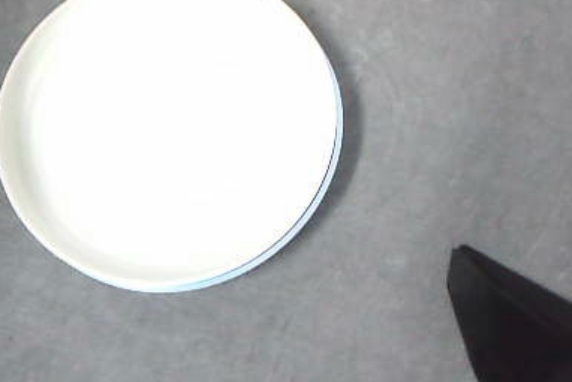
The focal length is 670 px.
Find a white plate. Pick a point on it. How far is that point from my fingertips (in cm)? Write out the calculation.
Where the fingertips would meet: pixel (206, 269), depth ≈ 12.3 cm
White plate: pixel (169, 105), depth ≈ 42.9 cm
Ahead = object depth - fingertip depth = 42.9 - 12.3 = 30.6 cm
Right of the fingertips ≈ -2.1 cm
Down from the fingertips ≈ -3.1 cm
Distance = sqrt(ahead^2 + right^2 + down^2) = sqrt(30.6^2 + (-2.1)^2 + (-3.1)^2) = 30.8 cm
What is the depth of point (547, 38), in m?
0.405
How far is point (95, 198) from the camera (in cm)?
40.4
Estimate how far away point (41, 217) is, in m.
0.391
